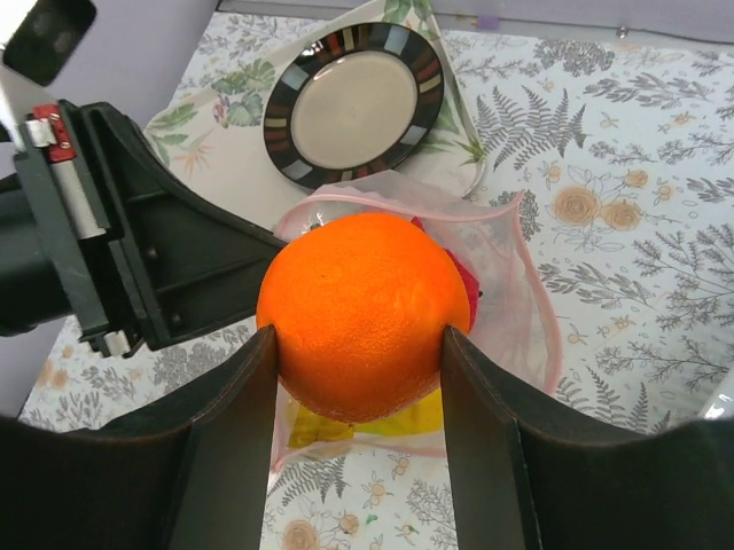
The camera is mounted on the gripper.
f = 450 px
The correct sideways move for the gripper to line up with the zip-top bag at (522,298) is to the right.
If the robot picked up the zip-top bag at (522,298), it would carry it to the orange at (365,292) by moving it to the left in the frame.
Relative to the zip-top bag at (522,298), the orange at (365,292) in camera depth is closer.
